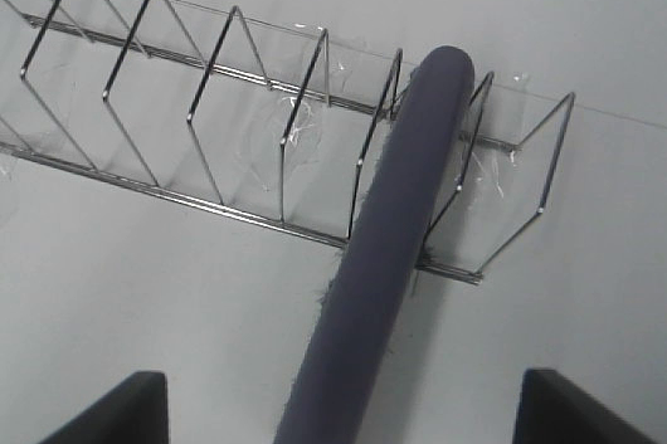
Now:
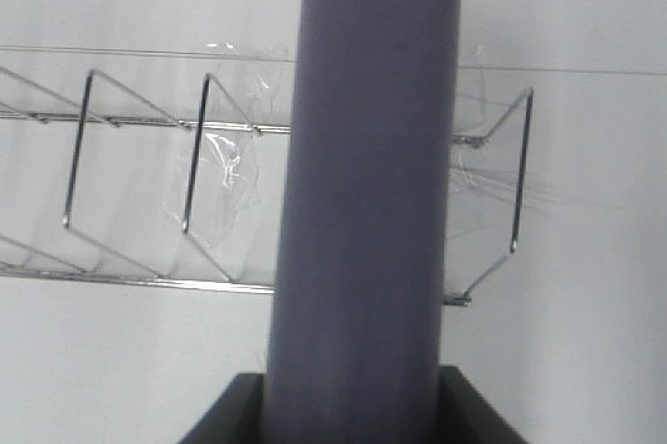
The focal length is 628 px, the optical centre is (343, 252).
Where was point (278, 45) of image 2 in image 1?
[359, 37]
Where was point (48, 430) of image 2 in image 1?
[96, 314]
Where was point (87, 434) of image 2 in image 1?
[129, 324]
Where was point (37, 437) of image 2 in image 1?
[85, 317]
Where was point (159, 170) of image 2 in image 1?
[237, 117]
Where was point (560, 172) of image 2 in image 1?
[575, 190]
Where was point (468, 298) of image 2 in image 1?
[480, 276]
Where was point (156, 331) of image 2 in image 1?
[207, 250]
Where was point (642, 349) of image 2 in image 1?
[615, 349]
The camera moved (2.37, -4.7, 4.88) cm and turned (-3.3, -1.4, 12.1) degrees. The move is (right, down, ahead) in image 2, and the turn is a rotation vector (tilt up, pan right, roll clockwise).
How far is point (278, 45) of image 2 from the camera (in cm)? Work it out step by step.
In image 1: (359, 37)
Lens distortion: small
With the camera's turn undone = (359, 37) rotated by (3.3, 1.4, -12.1) degrees = (324, -4)
Disparity in y = -4 - 45 = -49 px
Pixels from centre = -4 - 252 = -256 px
Depth = (focal length * move down - pixels from centre * move ahead) / disparity = (628 * (-4.7) - (-256) * 4.88) / (-49) = (-2951.6 - (-1249.28)) / (-49) = -1702.32 / (-49) = 34.7 cm
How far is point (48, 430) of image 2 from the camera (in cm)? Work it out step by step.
In image 1: (96, 314)
Lens distortion: small
With the camera's turn undone = (96, 314) rotated by (3.3, 1.4, -12.1) degrees = (129, 325)
Disparity in y = 325 - 430 = -105 px
Pixels from centre = 325 - 252 = 73 px
Depth = (focal length * move down - pixels from centre * move ahead) / disparity = (628 * (-4.7) - 73 * 4.88) / (-105) = (-2951.6 - 356.24) / (-105) = -3307.84 / (-105) = 31.5 cm
